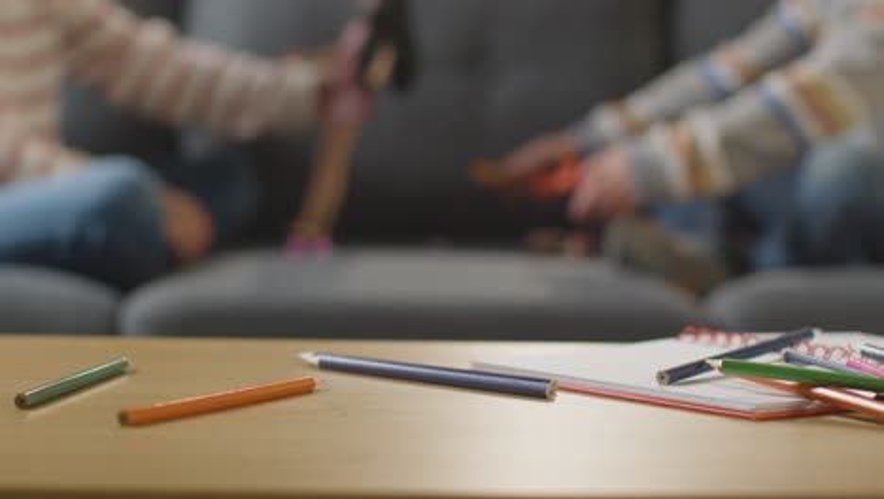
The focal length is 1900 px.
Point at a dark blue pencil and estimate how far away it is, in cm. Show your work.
Position in the image: (437, 375)
Edge pixels: (301, 356), (554, 390)
Apparent size = √((554 − 301)² + (390 − 356)²) = 255 px
Real size ≈ 16.3 cm
Distance from the camera = focal length × real size / apparent size = 1900 × 16.3 / 255 = 121.5 cm
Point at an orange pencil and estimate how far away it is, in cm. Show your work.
Position in the image: (214, 401)
Edge pixels: (119, 420), (314, 384)
Apparent size = √((314 − 119)² + (420 − 384)²) = 198 px
Real size ≈ 12.0 cm
Distance from the camera = focal length × real size / apparent size = 1900 × 12.0 / 198 = 115.2 cm
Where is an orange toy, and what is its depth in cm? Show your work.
Position in the image: (533, 182)
Edge pixels: (471, 178), (578, 180)
Apparent size = √((578 − 471)² + (180 − 178)²) = 107 px
Real size ≈ 13.7 cm
Distance from the camera = focal length × real size / apparent size = 1900 × 13.7 / 107 = 243.3 cm
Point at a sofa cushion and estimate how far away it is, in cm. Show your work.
Position in the image: (405, 301)
Edge pixels: (127, 301), (688, 301)
Apparent size = 688 − 127 = 561 px
Real size ≈ 55.5 cm
Distance from the camera = focal length × real size / apparent size = 1900 × 55.5 / 561 = 188.0 cm
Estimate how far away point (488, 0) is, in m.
2.537
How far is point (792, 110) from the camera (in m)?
2.129
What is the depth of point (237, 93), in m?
2.468
